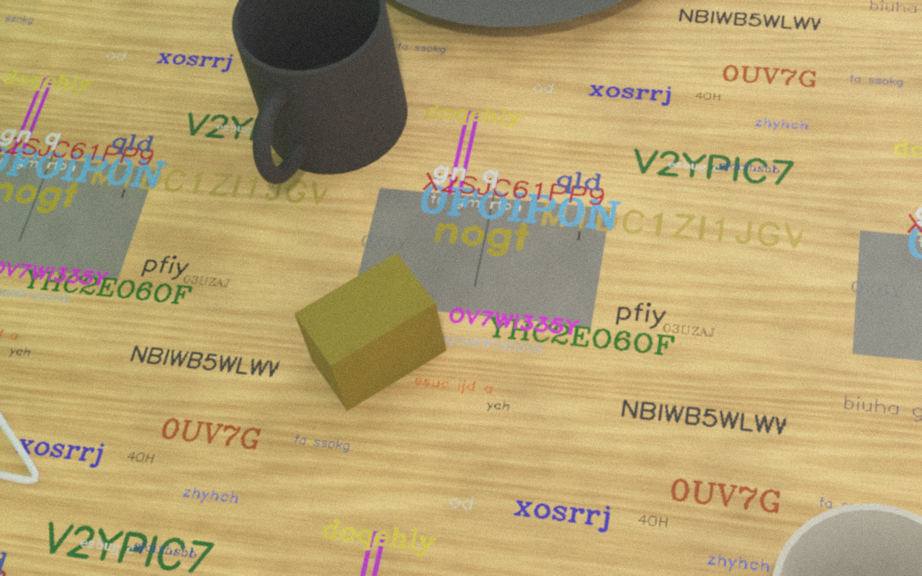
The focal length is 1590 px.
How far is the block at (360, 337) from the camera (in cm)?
84.2
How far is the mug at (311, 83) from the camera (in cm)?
89.2
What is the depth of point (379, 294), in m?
0.810
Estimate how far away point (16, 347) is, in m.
0.875
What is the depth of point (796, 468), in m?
0.787
